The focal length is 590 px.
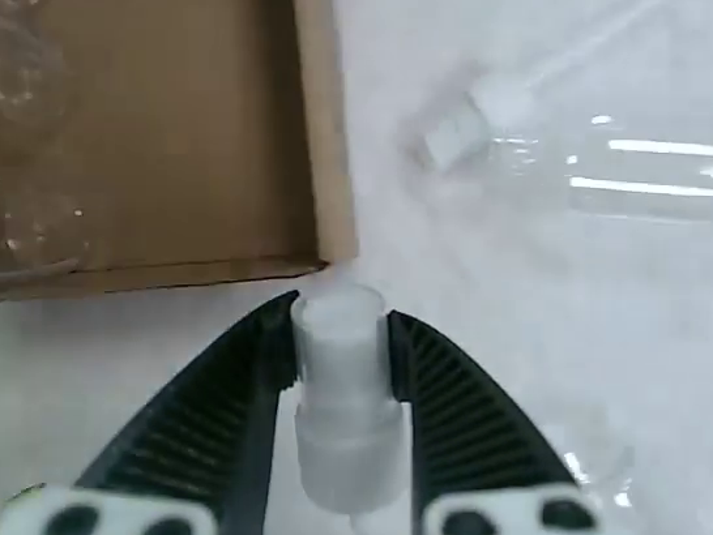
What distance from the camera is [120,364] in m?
0.244

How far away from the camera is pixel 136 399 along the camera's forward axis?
0.245m

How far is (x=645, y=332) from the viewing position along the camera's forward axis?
0.222 metres

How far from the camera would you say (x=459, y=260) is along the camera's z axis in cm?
23.0

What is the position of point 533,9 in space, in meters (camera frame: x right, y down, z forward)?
(0.068, -0.099, 0.223)

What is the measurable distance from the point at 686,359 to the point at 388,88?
0.506 feet

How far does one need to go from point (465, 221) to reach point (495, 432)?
5.60 inches

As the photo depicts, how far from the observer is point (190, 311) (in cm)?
24.4

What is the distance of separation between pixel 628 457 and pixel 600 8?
0.171 meters

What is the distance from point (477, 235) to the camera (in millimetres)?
229

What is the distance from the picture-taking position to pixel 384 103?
233 millimetres

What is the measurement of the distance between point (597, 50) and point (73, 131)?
0.217 metres

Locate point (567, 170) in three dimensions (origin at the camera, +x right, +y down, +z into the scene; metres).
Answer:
(0.081, -0.037, 0.224)

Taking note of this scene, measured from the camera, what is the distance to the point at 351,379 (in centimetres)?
13.2

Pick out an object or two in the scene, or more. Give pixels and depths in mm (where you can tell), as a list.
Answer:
- box (200, 102): 255 mm
- thin tube (602, 22): 221 mm
- clear bottle (630, 167)
